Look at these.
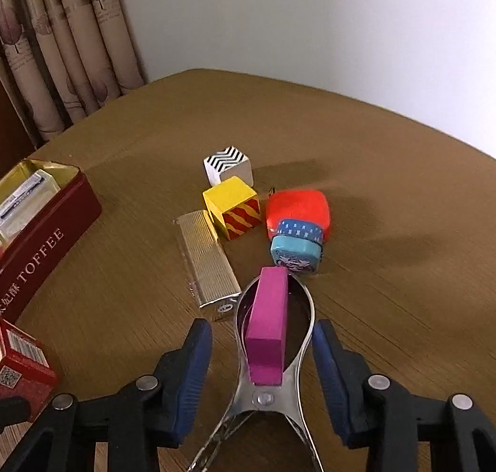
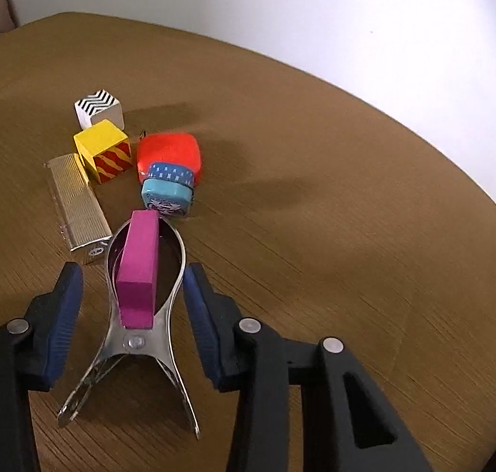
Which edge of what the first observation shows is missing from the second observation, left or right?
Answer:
Left
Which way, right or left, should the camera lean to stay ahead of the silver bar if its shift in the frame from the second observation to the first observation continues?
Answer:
Right
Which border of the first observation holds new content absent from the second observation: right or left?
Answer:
Left
